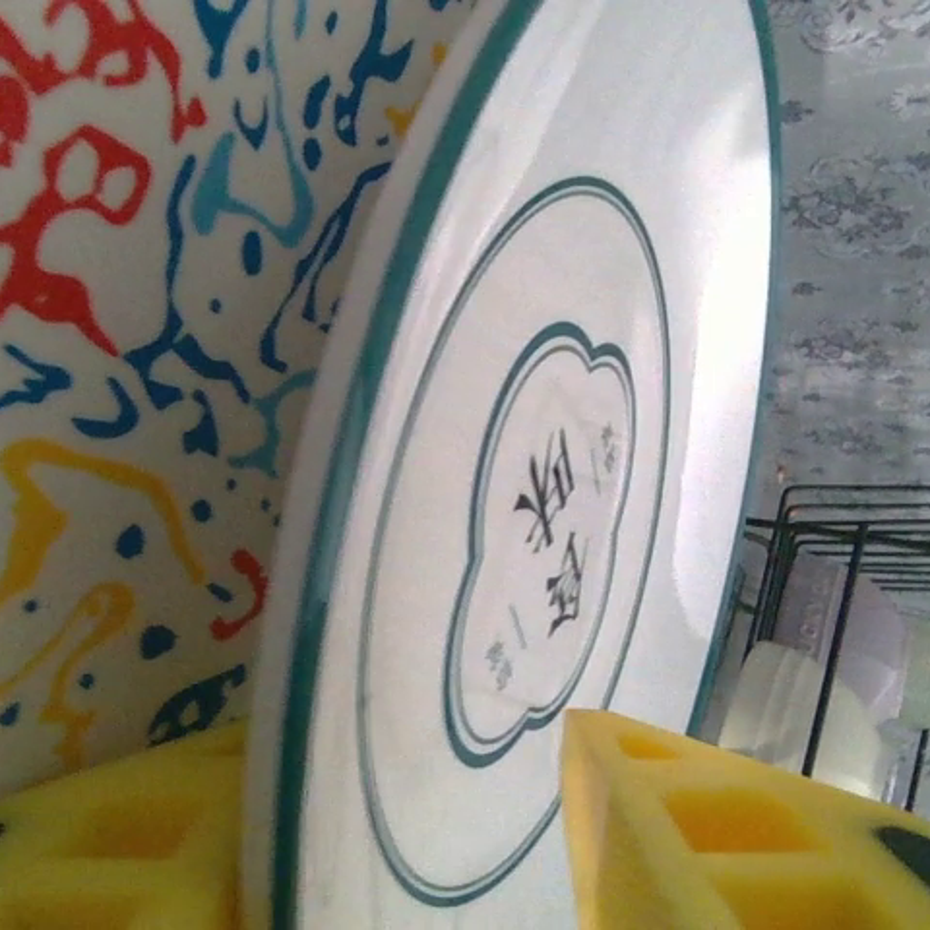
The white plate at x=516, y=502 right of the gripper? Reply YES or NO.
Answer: YES
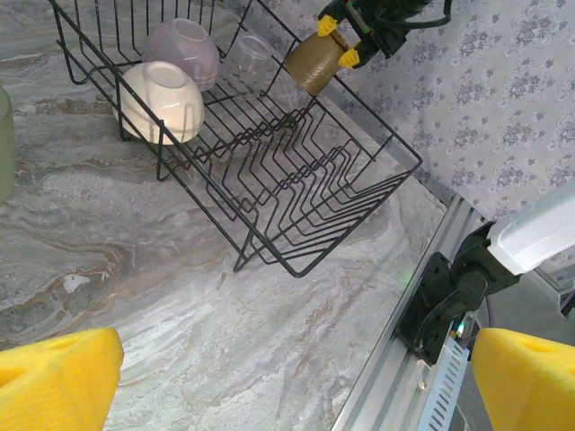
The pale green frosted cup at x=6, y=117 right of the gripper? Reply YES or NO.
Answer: NO
